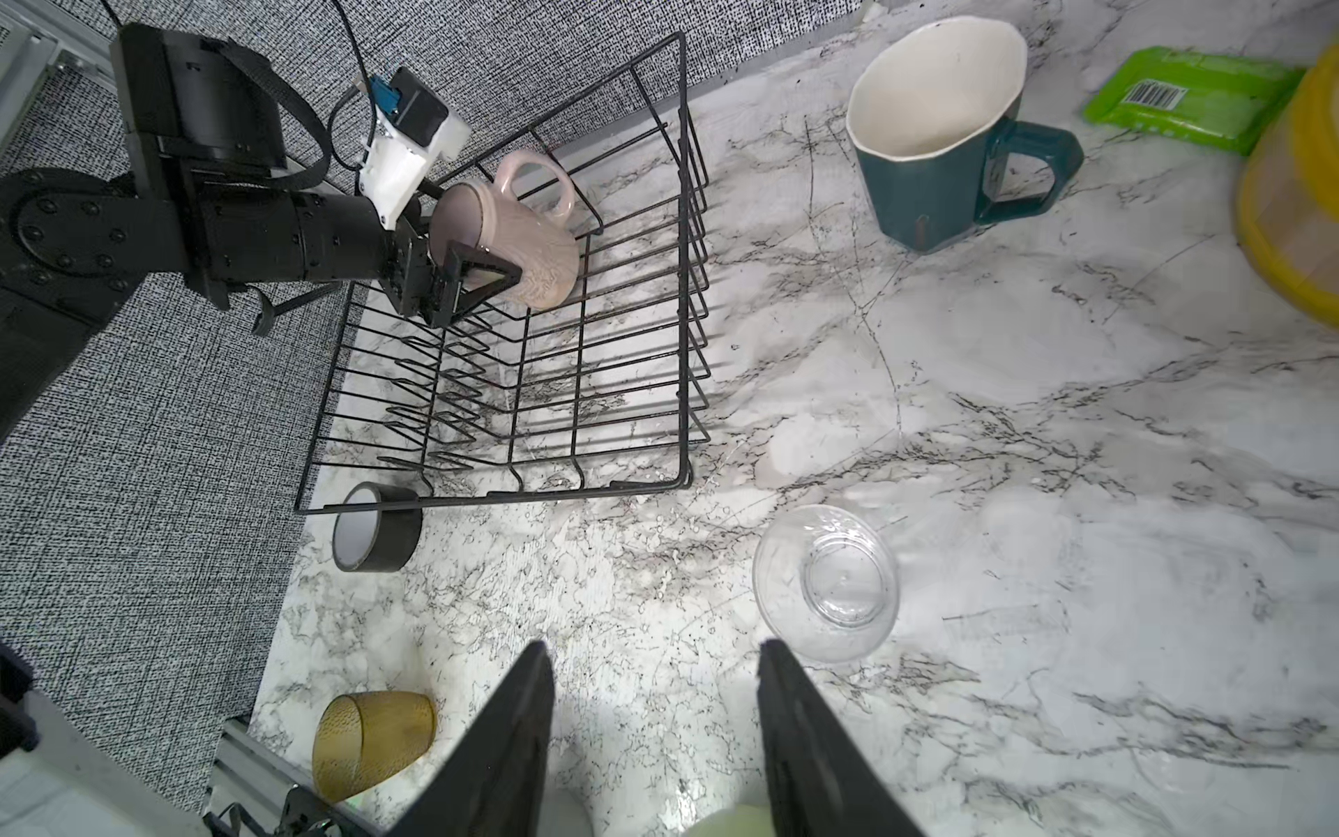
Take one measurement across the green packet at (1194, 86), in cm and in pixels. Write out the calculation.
True span: about 5.1 cm
Edge pixels: (1185, 139), (1201, 54)
Span in the image = sqrt((1201 - 1185)^2 + (139 - 54)^2) = 86 px
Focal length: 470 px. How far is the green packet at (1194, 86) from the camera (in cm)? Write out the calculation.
Distance from the camera = focal length * true span / span in the image = 470 * 5.1 / 86 = 27.9 cm
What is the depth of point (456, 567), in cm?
50.1
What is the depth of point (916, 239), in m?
0.309
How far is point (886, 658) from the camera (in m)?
0.286
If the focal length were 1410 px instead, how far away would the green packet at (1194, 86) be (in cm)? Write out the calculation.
Distance from the camera = focal length * true span / span in the image = 1410 * 5.1 / 86 = 83.6 cm
